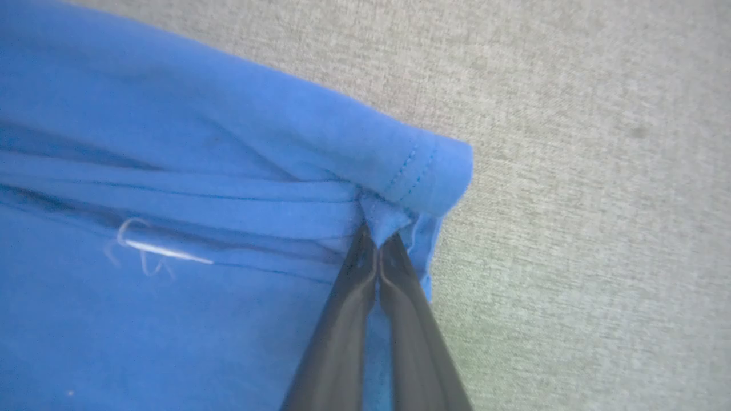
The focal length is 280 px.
distance the point at (59, 234) and the point at (152, 202)
A) 0.07 metres
B) 0.02 metres
C) 0.03 metres
D) 0.13 metres
C
depth of the point at (440, 223)
A) 0.05 metres
B) 0.06 metres
C) 0.09 metres
C
What's the range from the camera to the point at (342, 23)?
A) 0.09 metres
B) 0.06 metres
A
Estimate depth: the point at (59, 234).
A) 0.17 metres
B) 0.09 metres
C) 0.12 metres
B
What is the true 3D distance from the point at (502, 36) to the point at (342, 23)?
A) 0.12 metres
B) 0.06 metres
C) 0.52 metres
D) 0.25 metres
B
From this vantage point, how far off is the point at (502, 36)?
A) 0.10 metres
B) 0.20 metres
C) 0.07 metres
D) 0.14 metres
A
Is the point at (152, 202) out past 0.07 metres from the camera?
A) No
B) Yes
B
How far is the point at (131, 362) from me, looking through this camera?
A) 0.21 metres
B) 0.14 metres
C) 0.09 metres
C
